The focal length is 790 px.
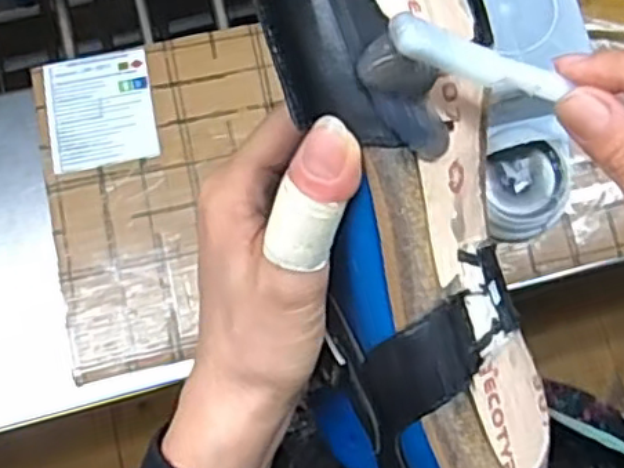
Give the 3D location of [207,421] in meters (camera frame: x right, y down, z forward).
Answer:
(-0.034, 0.062, 0.278)

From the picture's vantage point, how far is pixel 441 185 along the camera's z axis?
246mm

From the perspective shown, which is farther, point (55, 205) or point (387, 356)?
point (55, 205)

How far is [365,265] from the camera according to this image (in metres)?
0.250

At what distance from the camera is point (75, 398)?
567mm

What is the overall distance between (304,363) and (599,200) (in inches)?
14.95

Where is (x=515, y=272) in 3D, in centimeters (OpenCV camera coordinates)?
(14.6, 2.7, 56.7)

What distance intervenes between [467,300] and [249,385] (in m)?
0.078

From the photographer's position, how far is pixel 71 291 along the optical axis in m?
0.573

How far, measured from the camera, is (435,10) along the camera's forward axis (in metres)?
0.247

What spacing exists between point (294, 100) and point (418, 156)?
0.133ft

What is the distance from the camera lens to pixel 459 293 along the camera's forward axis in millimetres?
253

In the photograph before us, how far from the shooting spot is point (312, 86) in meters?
0.228

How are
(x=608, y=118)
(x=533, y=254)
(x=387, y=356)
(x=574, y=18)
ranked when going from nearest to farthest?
(x=608, y=118)
(x=387, y=356)
(x=574, y=18)
(x=533, y=254)

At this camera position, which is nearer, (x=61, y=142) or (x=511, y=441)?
(x=511, y=441)

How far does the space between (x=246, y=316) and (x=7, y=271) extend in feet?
1.225

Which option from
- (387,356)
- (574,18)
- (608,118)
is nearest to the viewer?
(608,118)

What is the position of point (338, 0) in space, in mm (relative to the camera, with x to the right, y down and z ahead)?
(8, -67, 222)

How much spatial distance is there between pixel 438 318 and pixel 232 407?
0.078 metres

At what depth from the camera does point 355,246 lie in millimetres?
250

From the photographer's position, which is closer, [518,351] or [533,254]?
[518,351]

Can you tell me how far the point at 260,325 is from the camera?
263mm

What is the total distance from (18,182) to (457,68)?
1.463ft
